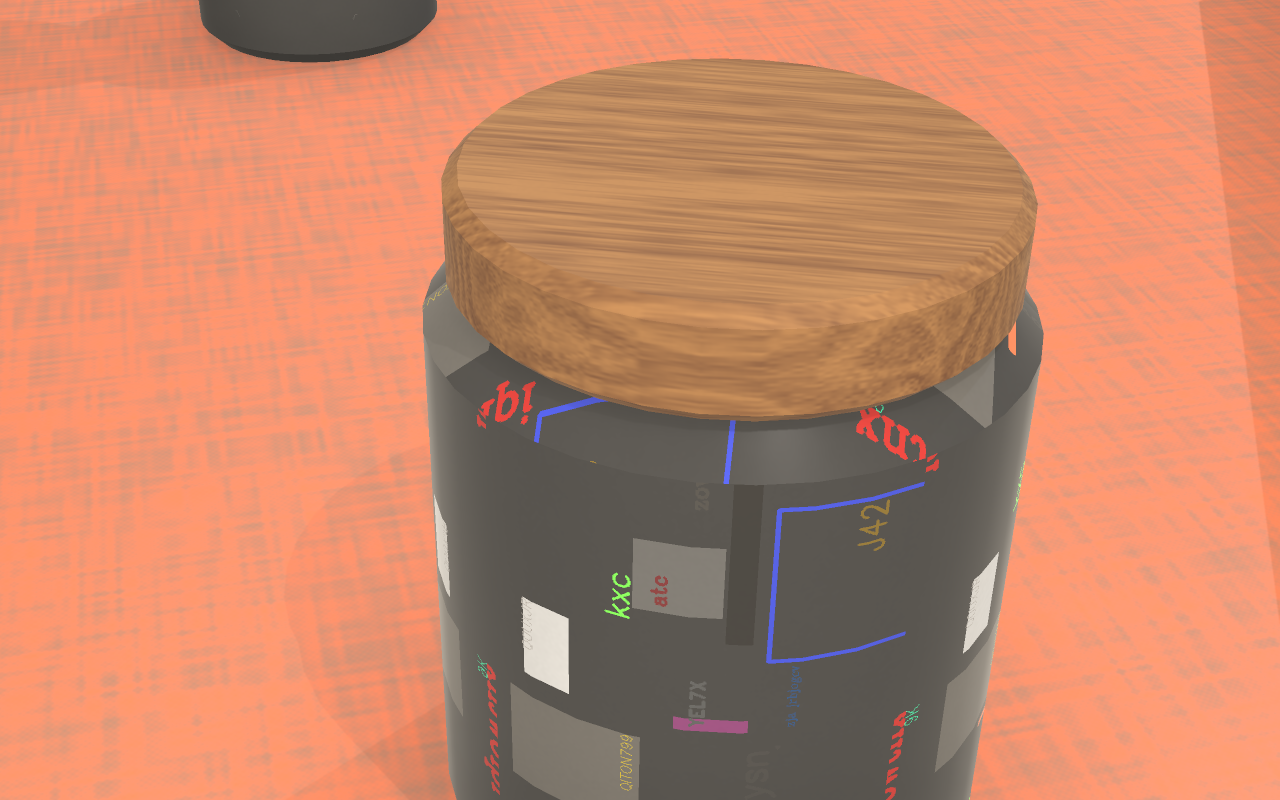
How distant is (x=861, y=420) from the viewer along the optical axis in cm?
19.9

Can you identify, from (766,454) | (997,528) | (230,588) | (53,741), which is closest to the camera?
(766,454)

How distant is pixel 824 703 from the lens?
0.215 m

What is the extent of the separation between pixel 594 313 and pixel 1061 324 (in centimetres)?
22.1

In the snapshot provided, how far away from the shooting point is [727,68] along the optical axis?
0.800ft

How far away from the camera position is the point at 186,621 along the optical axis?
0.300m

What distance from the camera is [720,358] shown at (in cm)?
19.0

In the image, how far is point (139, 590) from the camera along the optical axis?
0.307m

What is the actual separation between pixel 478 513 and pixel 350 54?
0.319 m

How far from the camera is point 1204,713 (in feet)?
0.935

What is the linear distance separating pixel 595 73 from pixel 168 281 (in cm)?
18.8

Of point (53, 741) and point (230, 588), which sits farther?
point (230, 588)

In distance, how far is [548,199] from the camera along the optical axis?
209mm

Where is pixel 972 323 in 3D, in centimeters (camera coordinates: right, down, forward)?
(3.8, -0.9, 20.0)

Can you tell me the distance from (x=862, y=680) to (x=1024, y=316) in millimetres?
50

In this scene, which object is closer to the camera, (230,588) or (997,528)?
(997,528)

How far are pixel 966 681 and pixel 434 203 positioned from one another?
0.239 m

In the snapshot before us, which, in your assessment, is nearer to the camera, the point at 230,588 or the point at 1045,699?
the point at 1045,699

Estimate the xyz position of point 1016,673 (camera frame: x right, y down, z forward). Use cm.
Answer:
(6.2, 4.5, 29.2)

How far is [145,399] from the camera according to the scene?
1.175 feet

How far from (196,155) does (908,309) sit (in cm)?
30.4

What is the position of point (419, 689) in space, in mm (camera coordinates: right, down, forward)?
(-36, 47, 287)

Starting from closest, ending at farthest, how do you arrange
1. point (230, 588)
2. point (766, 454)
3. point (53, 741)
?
1. point (766, 454)
2. point (53, 741)
3. point (230, 588)
